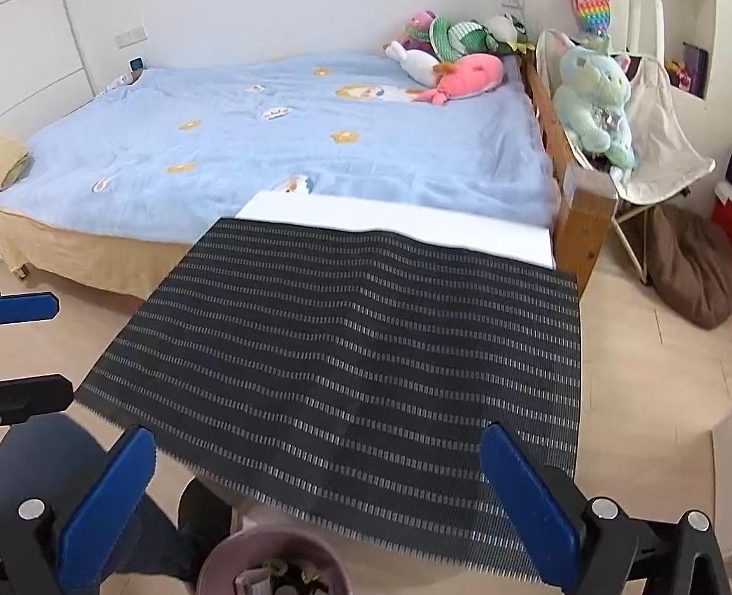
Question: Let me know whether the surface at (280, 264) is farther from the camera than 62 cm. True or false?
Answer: false

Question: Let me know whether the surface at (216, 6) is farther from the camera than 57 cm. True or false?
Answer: true

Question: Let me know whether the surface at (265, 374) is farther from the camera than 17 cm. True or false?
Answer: true

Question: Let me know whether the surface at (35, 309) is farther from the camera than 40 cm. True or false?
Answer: false

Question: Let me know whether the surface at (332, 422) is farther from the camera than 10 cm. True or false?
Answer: true

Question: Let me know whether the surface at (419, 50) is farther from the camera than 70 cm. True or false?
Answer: true

